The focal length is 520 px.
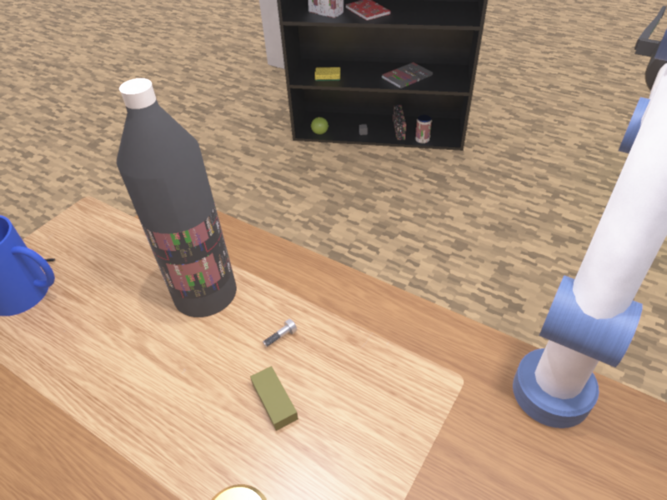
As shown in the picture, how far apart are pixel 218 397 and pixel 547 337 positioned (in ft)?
1.212

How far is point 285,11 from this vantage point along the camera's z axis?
2.220 meters

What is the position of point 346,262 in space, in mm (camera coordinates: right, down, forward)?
(50, 47, 2013)

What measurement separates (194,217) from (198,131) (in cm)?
227.3

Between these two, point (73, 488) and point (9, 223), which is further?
point (9, 223)

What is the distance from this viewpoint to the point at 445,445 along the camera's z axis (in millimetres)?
560

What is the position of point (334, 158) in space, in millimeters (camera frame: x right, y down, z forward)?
(6, -437, 2491)

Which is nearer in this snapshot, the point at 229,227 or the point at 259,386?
the point at 259,386

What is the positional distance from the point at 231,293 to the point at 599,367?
1.396 m

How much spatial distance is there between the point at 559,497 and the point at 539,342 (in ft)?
4.225

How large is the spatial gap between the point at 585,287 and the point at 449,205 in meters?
1.792

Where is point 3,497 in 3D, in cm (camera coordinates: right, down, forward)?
(-34.3, 25.8, 54.0)

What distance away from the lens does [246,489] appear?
15.96 inches

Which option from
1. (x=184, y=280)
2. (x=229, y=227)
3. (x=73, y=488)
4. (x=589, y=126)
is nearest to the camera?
(x=73, y=488)

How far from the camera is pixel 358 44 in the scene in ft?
8.119

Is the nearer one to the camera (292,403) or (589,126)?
(292,403)

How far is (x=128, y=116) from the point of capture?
1.688ft

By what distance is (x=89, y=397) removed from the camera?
2.027 ft

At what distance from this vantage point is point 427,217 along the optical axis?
217.1 cm

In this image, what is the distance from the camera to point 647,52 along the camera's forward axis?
704 millimetres

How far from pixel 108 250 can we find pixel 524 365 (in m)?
0.607

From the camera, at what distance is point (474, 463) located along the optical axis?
1.789 ft

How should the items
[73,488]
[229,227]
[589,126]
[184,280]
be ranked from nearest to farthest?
1. [73,488]
2. [184,280]
3. [229,227]
4. [589,126]
